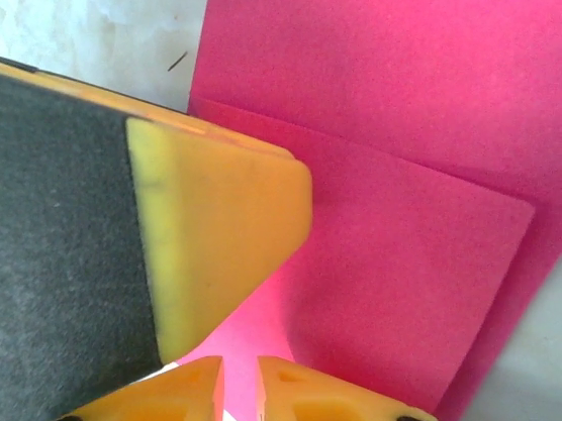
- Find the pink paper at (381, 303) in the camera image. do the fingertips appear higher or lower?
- lower
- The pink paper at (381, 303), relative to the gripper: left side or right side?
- right
